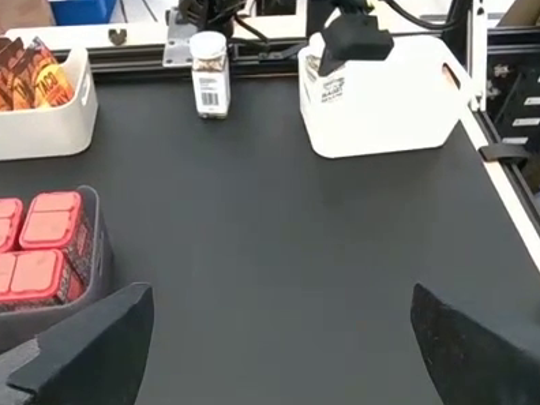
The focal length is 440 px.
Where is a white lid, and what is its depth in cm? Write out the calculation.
Location: (210, 41)
Endpoints: (190, 45), (225, 45)
Apparent size = 225 − 190 = 35 px
Actual size ≈ 4.5 cm
Depth = focal length × actual size ÷ apparent size = 440 × 4.5 ÷ 35 = 56.6 cm
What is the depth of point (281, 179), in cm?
55.5
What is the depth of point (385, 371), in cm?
40.2
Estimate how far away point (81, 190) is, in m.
0.442
